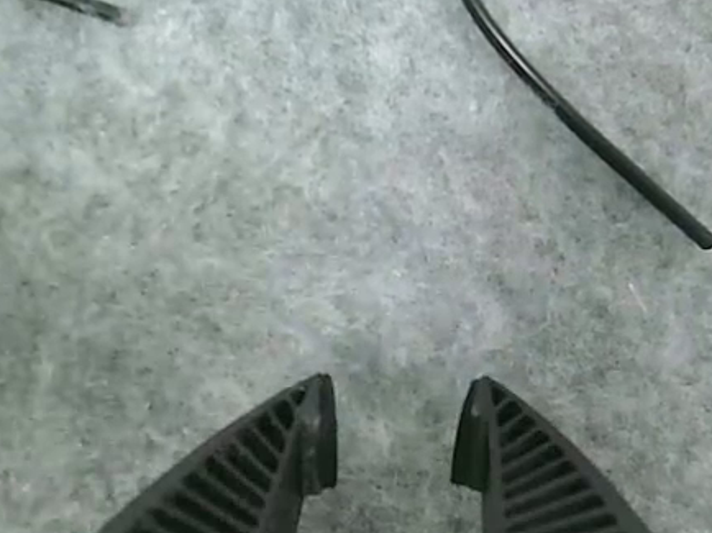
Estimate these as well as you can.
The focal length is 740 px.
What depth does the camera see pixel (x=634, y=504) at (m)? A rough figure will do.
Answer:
About 0.15 m.
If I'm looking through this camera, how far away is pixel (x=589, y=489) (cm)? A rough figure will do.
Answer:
I'd say 10 cm.
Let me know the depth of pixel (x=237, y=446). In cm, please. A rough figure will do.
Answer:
Somewhere near 11 cm.
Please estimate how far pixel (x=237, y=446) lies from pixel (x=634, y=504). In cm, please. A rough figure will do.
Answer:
Close to 9 cm.
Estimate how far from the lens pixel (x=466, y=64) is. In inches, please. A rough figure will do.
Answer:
6 in.
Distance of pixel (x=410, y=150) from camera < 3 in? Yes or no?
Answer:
no
